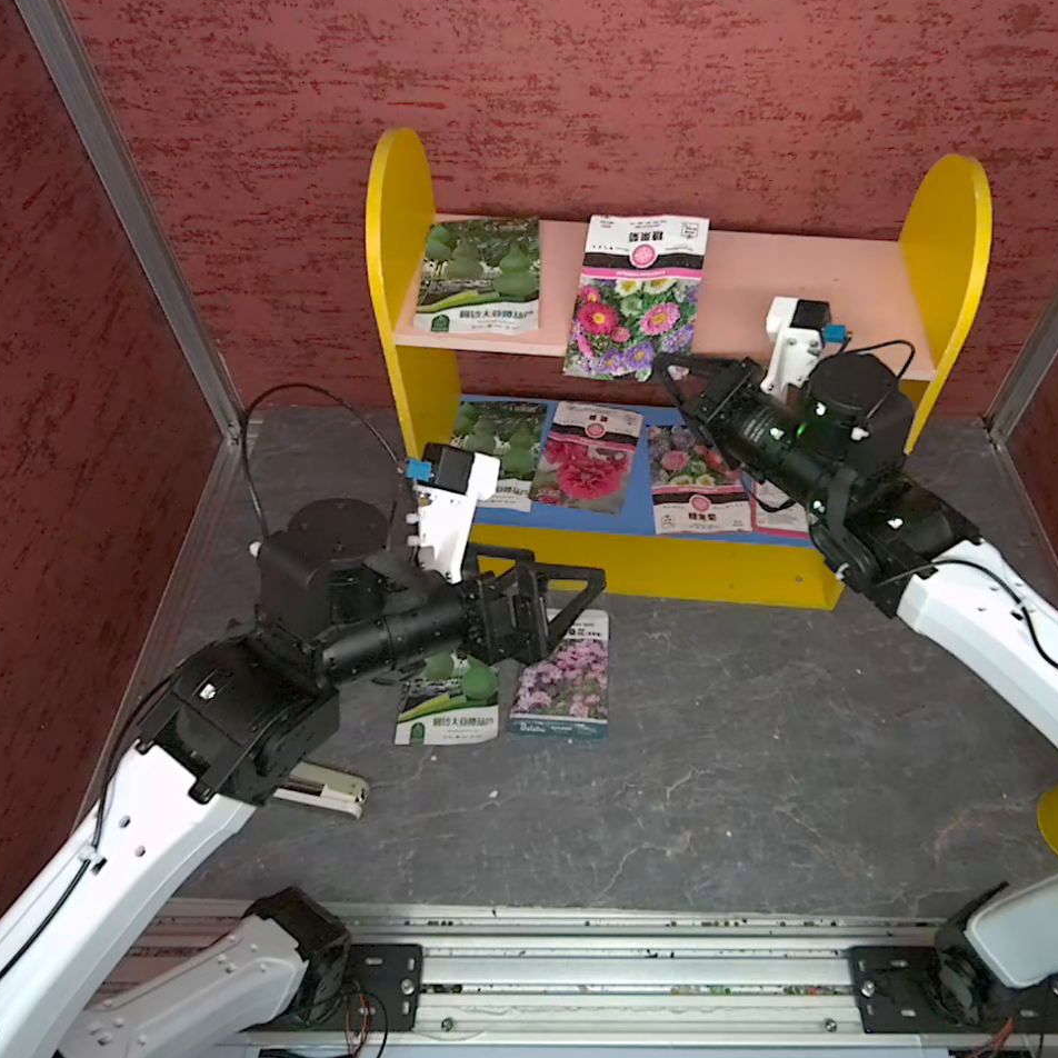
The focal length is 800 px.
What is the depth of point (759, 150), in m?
0.935
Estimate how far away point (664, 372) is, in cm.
69.4
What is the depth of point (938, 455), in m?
1.199
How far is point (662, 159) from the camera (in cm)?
94.2
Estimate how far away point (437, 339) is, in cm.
72.9
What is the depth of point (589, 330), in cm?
72.8
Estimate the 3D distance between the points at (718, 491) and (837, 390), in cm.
42.6
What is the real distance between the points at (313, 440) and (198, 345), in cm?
20.3
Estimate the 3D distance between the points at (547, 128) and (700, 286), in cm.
32.7
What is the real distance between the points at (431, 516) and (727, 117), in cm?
62.6
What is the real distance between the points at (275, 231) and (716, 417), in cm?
69.0
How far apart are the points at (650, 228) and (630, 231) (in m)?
0.019
